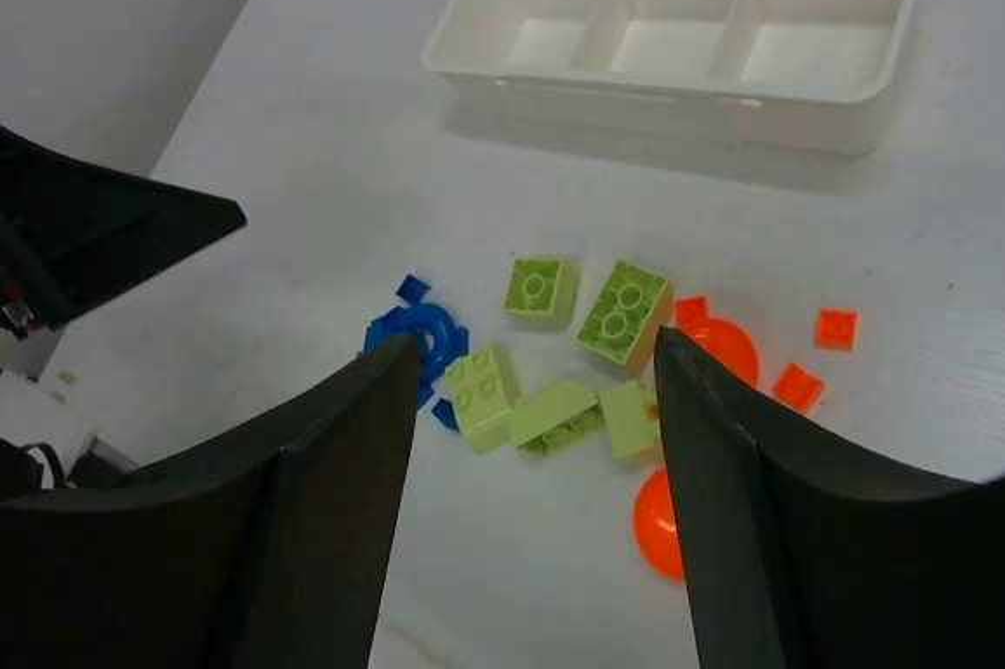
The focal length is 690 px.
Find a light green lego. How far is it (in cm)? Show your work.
Position in the image: (484, 390)
Endpoints: (471, 355), (501, 444)
Apparent span = sqrt((501 - 471)**2 + (444 - 355)**2) = 94 px
Physical span ~ 4.9 cm
Depth = focal length * physical span / apparent span = 690 * 4.9 / 94 = 36.0 cm
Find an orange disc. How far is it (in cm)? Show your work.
Position in the image: (654, 520)
Endpoints: (647, 481), (662, 573)
Apparent span = sqrt((662 - 647)**2 + (573 - 481)**2) = 93 px
Physical span ~ 3.7 cm
Depth = focal length * physical span / apparent span = 690 * 3.7 / 93 = 27.5 cm
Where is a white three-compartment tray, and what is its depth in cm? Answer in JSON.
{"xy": [758, 33], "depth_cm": 38.2}
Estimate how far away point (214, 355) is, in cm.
50.6
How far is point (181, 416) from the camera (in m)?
0.497
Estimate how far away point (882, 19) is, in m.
0.348
